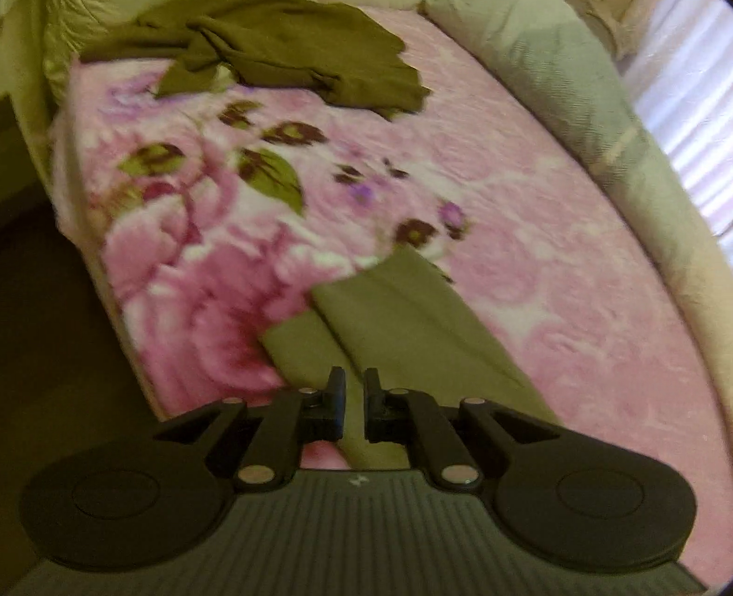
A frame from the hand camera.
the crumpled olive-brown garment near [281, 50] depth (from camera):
33.4 cm
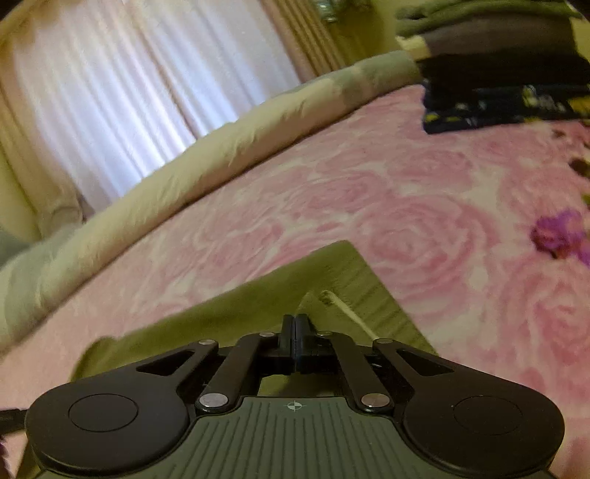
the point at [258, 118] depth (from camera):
64.7 cm
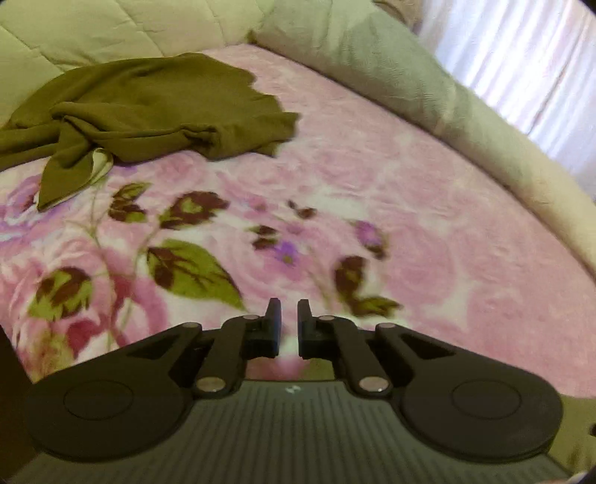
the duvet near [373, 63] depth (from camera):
54.9 cm
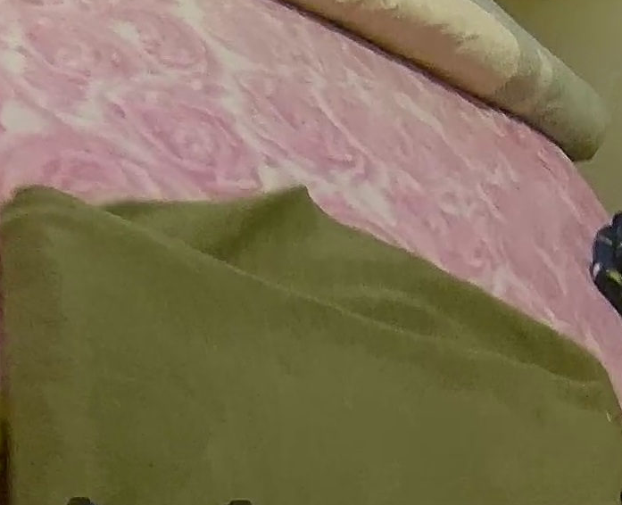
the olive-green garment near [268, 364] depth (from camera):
25.9 cm
